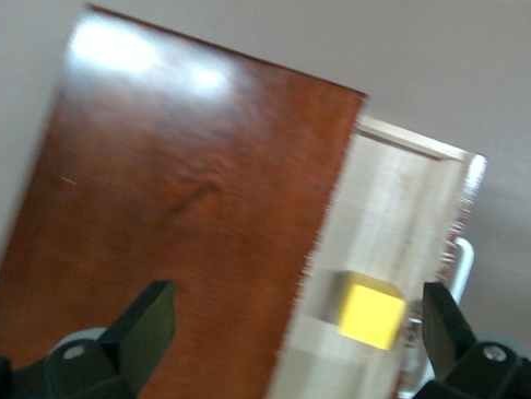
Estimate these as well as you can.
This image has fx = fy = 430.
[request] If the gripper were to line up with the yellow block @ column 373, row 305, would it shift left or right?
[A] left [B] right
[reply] [B] right
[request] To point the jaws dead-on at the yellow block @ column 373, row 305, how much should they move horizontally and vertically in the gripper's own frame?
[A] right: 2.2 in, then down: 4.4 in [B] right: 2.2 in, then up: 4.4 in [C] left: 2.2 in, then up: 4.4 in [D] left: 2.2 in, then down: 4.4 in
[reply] [A] right: 2.2 in, then down: 4.4 in
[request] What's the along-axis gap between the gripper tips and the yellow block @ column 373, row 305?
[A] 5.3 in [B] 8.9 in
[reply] [B] 8.9 in
